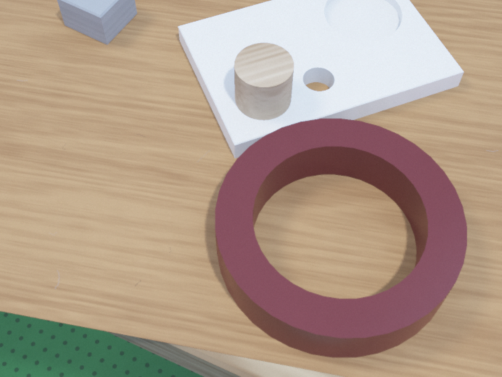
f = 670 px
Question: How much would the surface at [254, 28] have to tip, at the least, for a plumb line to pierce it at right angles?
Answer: 0 deg

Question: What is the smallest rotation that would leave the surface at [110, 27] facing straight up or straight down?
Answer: 90 deg

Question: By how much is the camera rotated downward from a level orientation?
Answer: 58 deg

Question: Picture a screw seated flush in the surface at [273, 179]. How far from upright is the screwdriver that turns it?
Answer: 90 deg

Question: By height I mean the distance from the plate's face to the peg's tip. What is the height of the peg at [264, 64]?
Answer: 2.5 cm

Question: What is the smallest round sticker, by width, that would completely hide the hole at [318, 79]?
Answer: 1.7 cm

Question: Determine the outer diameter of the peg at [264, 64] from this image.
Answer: 2.9 cm

